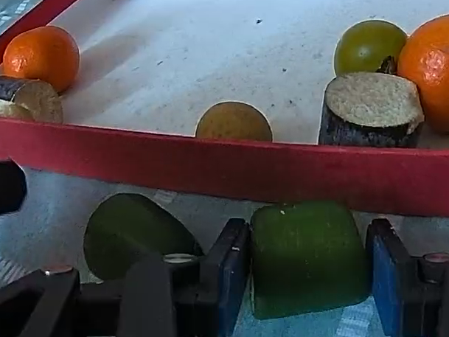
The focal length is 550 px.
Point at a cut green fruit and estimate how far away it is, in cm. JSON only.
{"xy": [311, 263], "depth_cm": 12.6}
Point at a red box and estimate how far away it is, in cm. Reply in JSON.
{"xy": [180, 4], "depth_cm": 35.4}
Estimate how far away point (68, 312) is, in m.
0.076
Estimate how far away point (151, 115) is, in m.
0.254
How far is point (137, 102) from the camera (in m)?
0.266
